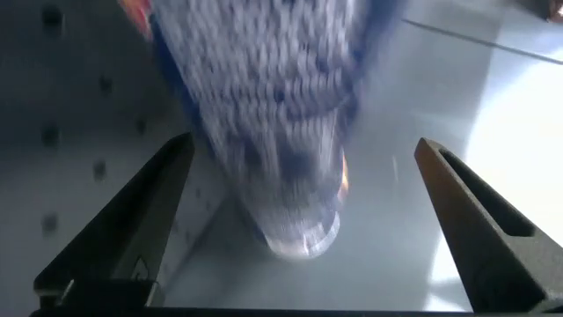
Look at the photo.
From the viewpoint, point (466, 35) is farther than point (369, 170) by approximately 0.089m.
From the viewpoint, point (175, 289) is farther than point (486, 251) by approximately 0.105m.
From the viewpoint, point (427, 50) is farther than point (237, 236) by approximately 0.110m.
